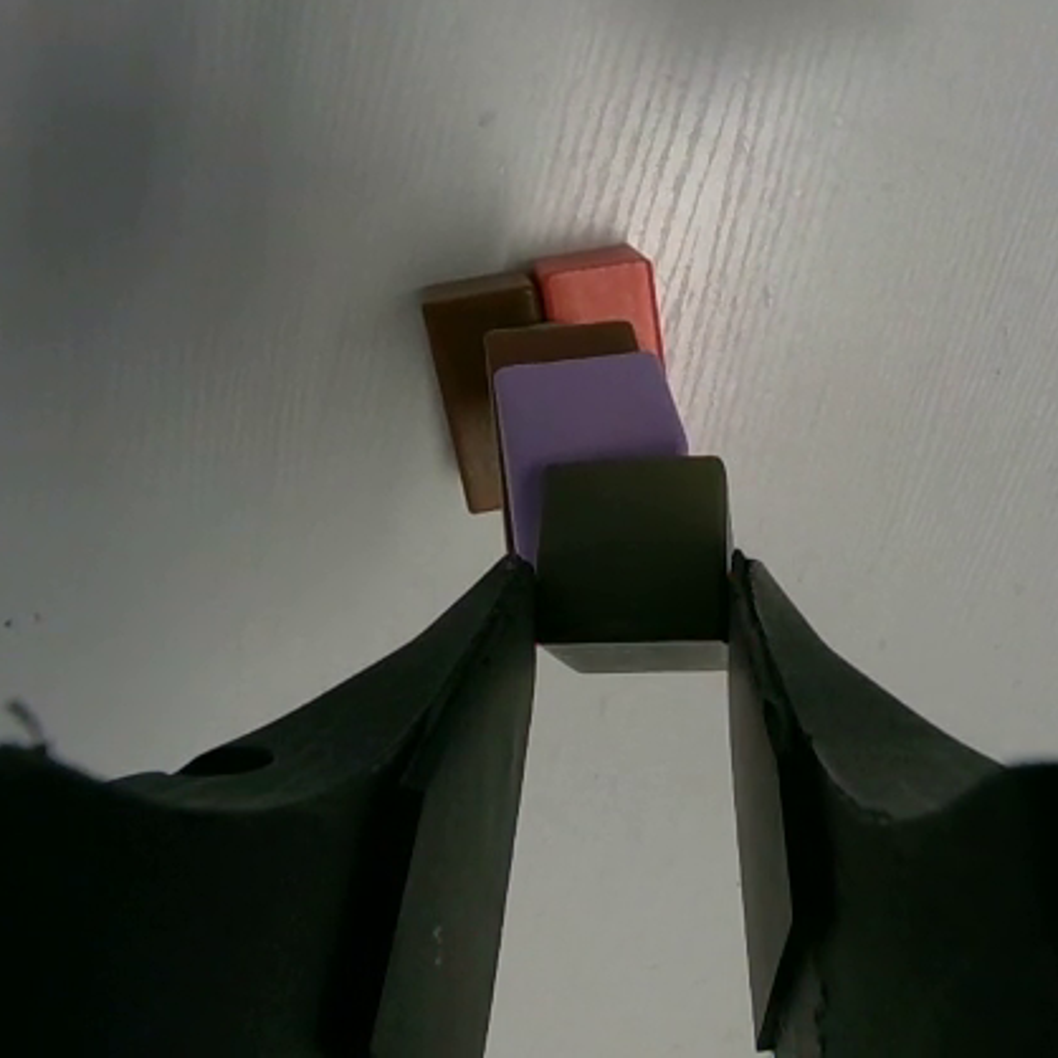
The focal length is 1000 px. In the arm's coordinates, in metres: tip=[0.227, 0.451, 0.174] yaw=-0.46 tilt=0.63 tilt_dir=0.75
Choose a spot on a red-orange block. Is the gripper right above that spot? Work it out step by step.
Red-orange block: at (606, 284)
Going straight down, the gripper lands at: (634, 576)
Error right in the picture ≈ 0.019 m (measured in the arm's xy plane; from this camera angle, the point appears left of the landing spot)
Error up in the picture ≈ 0.027 m
Picture right, in the arm's axes = (cos(yaw), sin(yaw)) = (cos(-0.46), sin(-0.46)) = (0.896, -0.444)
Picture up, in the arm's axes = (-sin(yaw), cos(yaw)) = (0.444, 0.896)
Move = error right × picture right + error up × picture up = 0.019 × (0.896, -0.444) + 0.027 × (0.444, 0.896) = (0.029, 0.016) m
New position = tip + move = (0.227, 0.451) + (0.029, 0.016) = (0.256, 0.467) m
Length of the move = √(0.029² + 0.016²) = 0.033 m
Lined up (within 0.02 m)? 0.033 ≥ 0.02, so no
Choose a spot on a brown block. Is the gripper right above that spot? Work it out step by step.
Brown block: at (464, 310)
Going straight down, the gripper lands at: (634, 576)
Error right in the picture ≈ -0.017 m
Error up in the picture ≈ 0.022 m
Picture right, in the arm's axes = (cos(yaw), sin(yaw)) = (cos(-0.46), sin(-0.46)) = (0.896, -0.444)
Picture up, in the arm's axes = (-sin(yaw), cos(yaw)) = (0.444, 0.896)
Move = error right × picture right + error up × picture up = -0.017 × (0.896, -0.444) + 0.022 × (0.444, 0.896) = (-0.005, 0.027) m
New position = tip + move = (0.227, 0.451) + (-0.005, 0.027) = (0.222, 0.478) m
Length of the move = √((-0.005)² + 0.027²) = 0.027 m
Lined up (within 0.02 m)? 0.027 ≥ 0.02, so no
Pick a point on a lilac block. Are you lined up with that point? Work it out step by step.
Lilac block: at (583, 411)
Going straight down, the gripper lands at: (634, 576)
Error right in the picture ≈ -0.002 m
Error up in the picture ≈ 0.018 m
Picture right, in the arm's axes = (cos(yaw), sin(yaw)) = (cos(-0.46), sin(-0.46)) = (0.896, -0.444)
Picture up, in the arm's axes = (-sin(yaw), cos(yaw)) = (0.444, 0.896)
Move = error right × picture right + error up × picture up = -0.002 × (0.896, -0.444) + 0.018 × (0.444, 0.896) = (0.006, 0.017) m
New position = tip + move = (0.227, 0.451) + (0.006, 0.017) = (0.233, 0.468) m
Length of the move = √(0.006² + 0.017²) = 0.018 m
Lined up (within 0.02 m)? 0.018 < 0.02, so yes
